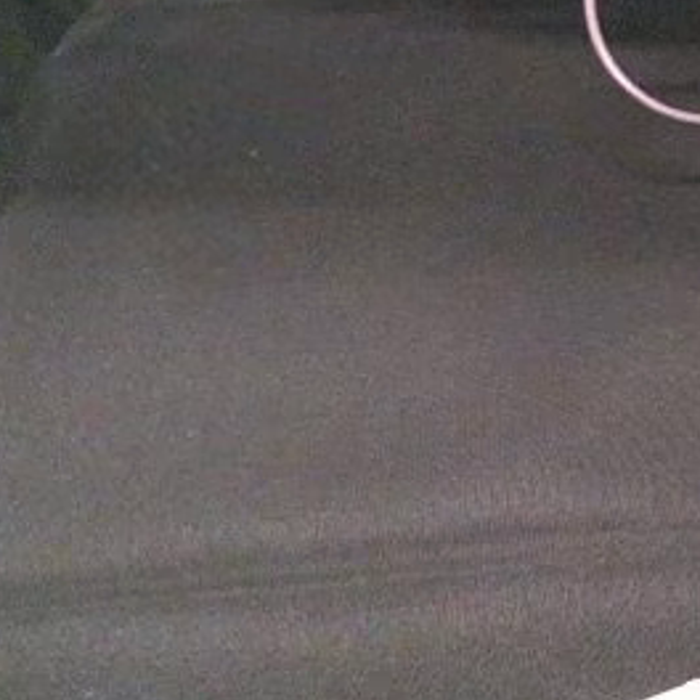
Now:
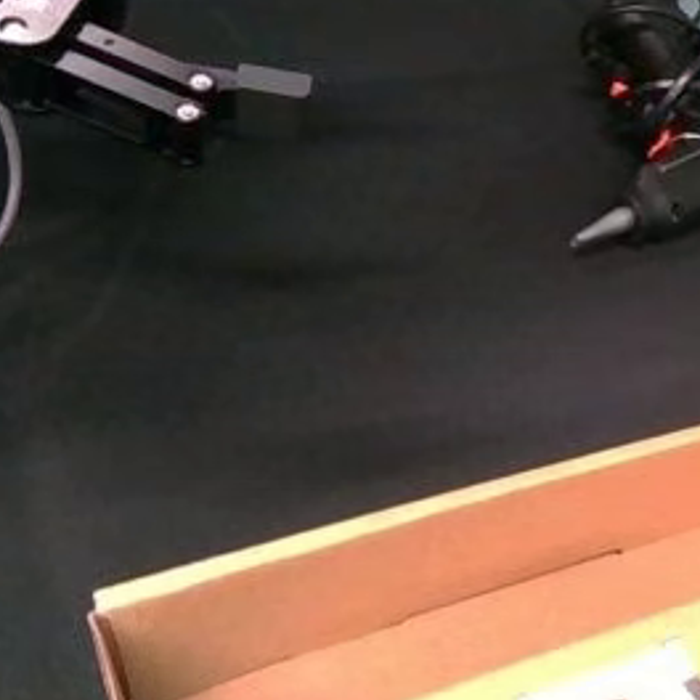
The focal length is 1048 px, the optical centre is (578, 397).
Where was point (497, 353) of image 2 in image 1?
out of view
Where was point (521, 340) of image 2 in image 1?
out of view
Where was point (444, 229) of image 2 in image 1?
out of view
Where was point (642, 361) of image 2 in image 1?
out of view
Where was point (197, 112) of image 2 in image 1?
out of view
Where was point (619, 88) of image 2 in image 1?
out of view
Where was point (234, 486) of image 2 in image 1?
out of view
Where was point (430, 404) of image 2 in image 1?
out of view
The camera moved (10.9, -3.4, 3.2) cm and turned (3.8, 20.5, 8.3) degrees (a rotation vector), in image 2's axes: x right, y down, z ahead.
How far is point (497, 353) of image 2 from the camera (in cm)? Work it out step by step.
Match in image 1: out of view, so can't triangulate
Depth ≈ 34.6 cm
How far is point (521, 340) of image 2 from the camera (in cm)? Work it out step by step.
Match in image 1: out of view, so can't triangulate
Depth ≈ 35.2 cm
